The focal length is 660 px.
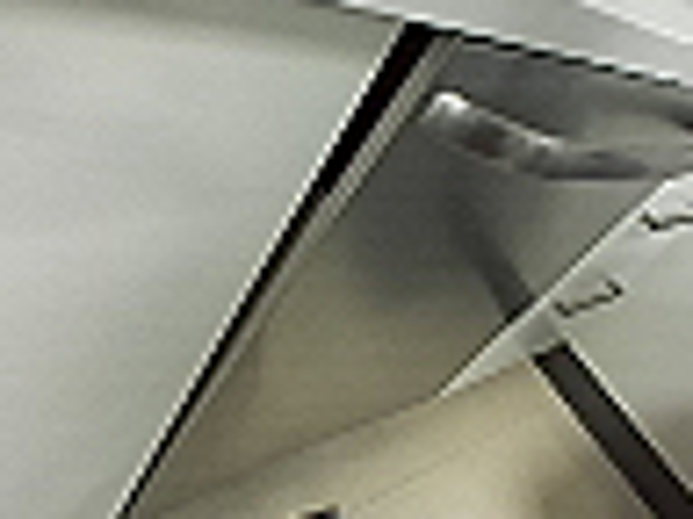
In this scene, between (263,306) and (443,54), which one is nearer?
(443,54)

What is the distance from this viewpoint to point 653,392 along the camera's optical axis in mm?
1394

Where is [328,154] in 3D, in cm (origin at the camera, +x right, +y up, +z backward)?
(-1.1, 6.9, -43.9)

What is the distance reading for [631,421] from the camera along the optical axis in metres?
1.441

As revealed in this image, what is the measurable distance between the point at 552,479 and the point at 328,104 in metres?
1.204

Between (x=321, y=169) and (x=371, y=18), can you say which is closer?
(x=371, y=18)

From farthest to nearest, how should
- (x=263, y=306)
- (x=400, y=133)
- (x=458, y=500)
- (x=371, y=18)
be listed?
(x=458, y=500)
(x=263, y=306)
(x=400, y=133)
(x=371, y=18)

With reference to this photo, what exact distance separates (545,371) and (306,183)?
4.159 feet

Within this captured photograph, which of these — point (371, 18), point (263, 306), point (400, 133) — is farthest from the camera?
point (263, 306)

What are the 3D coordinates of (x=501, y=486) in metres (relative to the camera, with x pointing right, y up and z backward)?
(0.311, -0.457, -1.287)

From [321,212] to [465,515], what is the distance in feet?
3.027

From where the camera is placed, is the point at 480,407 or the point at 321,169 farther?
the point at 480,407

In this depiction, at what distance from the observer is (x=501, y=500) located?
126.2cm

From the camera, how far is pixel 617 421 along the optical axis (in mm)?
1450

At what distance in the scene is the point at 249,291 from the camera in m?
0.556

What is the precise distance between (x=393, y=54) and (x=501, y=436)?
1144 mm

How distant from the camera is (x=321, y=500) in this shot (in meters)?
1.086

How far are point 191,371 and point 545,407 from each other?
3.667ft

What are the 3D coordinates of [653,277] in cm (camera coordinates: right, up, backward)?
(66.5, -3.9, -135.6)

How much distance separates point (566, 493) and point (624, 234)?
2.096 feet

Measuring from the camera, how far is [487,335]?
106.4cm

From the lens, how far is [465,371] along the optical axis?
120.2cm

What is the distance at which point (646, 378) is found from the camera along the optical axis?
1402 mm
